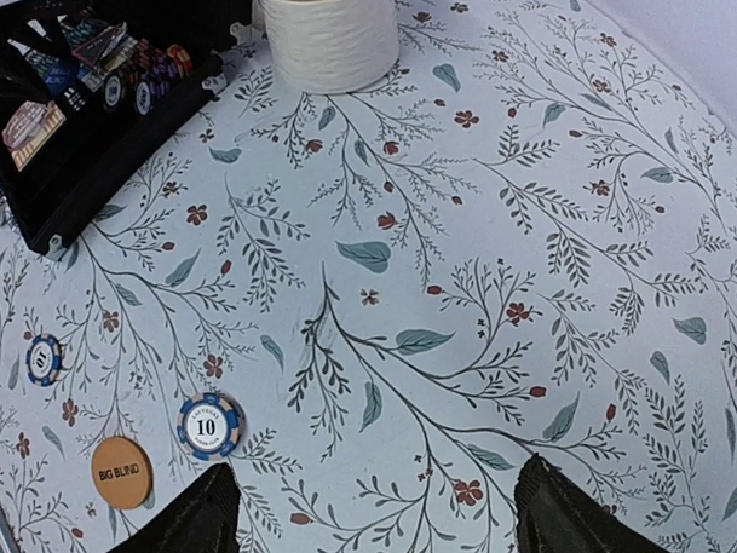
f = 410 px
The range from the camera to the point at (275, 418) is 8.7 in.
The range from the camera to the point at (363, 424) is 8.5 in.
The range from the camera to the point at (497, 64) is 11.5 in.
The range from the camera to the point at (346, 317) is 9.3 in.
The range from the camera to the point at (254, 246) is 10.0 in.
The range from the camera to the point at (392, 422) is 8.5 in.
